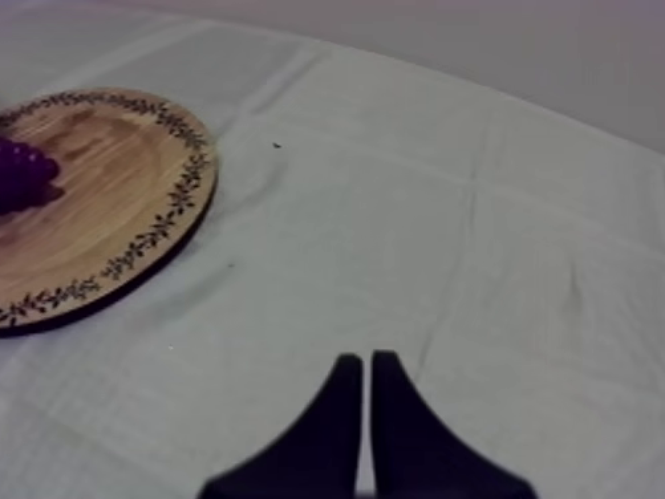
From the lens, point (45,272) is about 29.9cm away.
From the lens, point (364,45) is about 58.7cm away.
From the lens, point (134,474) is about 23.1cm away.
